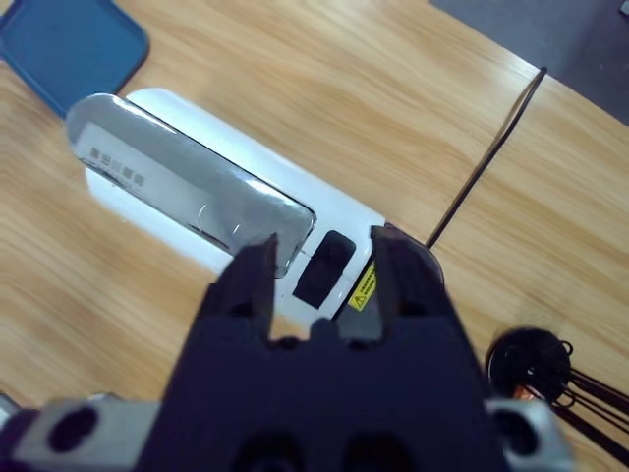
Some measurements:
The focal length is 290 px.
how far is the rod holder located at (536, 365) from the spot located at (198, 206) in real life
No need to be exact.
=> Somewhere around 44 centimetres.
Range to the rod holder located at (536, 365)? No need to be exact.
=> The rod holder located at (536, 365) sits about 38 centimetres away.
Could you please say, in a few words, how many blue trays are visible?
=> One blue tray
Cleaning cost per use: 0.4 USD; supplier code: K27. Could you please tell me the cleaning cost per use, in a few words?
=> 0.4 USD
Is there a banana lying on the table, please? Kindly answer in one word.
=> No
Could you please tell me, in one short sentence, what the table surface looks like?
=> The table has a light wood-grain surface.
